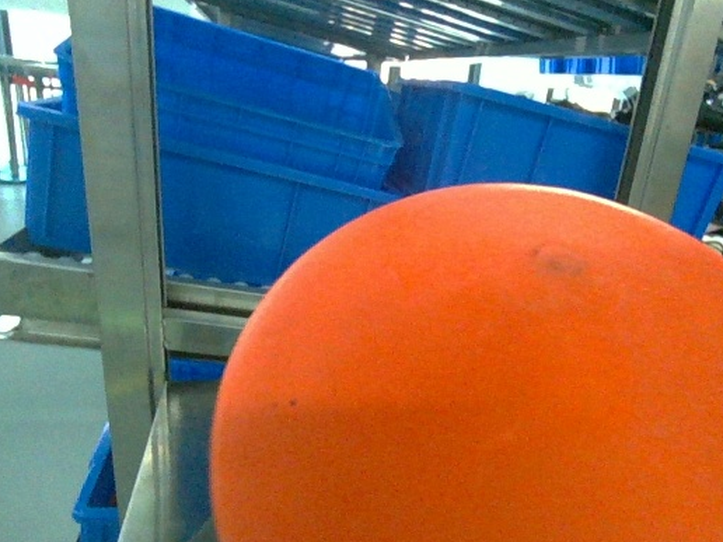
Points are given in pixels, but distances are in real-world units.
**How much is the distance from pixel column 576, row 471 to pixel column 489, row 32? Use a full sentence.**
From pixel column 576, row 471 to pixel column 489, row 32 it is 115 cm.

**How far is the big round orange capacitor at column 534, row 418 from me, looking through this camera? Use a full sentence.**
In this image, the depth of the big round orange capacitor at column 534, row 418 is roughly 7 cm.

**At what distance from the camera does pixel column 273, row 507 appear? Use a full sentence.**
The distance between the lens and pixel column 273, row 507 is 6 cm.

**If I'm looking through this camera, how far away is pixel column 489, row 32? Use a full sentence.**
The photo places pixel column 489, row 32 at a depth of 108 cm.

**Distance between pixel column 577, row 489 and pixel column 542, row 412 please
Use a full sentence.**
The actual distance between pixel column 577, row 489 and pixel column 542, row 412 is close to 1 cm.

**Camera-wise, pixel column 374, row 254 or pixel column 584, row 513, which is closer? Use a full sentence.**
Between pixel column 374, row 254 and pixel column 584, row 513, the lens is nearest to pixel column 584, row 513.

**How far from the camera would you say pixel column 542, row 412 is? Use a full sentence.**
The camera is separated from pixel column 542, row 412 by 7 cm.

